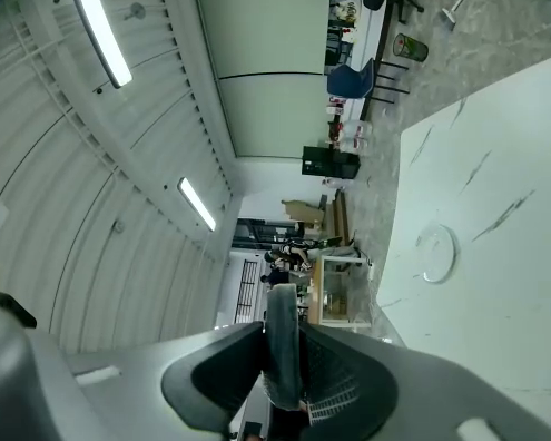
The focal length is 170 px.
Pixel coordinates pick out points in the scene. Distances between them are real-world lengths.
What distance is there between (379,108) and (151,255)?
4.014 m

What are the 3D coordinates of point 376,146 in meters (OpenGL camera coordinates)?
(1.568, 1.208, -2.327)

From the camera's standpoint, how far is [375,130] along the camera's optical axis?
234.8cm

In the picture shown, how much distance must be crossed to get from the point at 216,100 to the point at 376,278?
4080 mm

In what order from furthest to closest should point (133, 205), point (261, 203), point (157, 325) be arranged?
point (261, 203), point (157, 325), point (133, 205)

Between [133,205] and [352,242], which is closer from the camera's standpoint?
[133,205]

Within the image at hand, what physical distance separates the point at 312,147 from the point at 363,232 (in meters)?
1.952

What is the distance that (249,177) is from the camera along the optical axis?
4515mm

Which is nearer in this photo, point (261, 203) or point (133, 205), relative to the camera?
point (133, 205)

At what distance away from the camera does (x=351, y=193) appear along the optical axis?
11.563 feet

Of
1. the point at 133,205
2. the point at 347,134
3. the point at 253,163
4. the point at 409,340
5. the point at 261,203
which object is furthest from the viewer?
the point at 261,203

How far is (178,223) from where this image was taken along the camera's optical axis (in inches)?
99.48

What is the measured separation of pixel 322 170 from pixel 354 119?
3.728 feet

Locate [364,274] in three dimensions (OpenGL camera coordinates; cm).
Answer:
(144.5, -85.4, -241.6)

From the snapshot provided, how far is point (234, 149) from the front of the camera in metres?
4.010

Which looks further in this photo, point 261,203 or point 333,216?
point 261,203

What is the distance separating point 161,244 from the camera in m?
2.242

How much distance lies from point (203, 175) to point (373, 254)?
136.36 inches

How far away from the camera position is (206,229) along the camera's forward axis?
344.5 cm

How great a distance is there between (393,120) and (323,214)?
3409 millimetres

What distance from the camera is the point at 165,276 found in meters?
2.275

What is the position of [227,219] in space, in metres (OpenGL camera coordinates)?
(-1.334, 0.028, -4.629)

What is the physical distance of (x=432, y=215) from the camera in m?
0.382
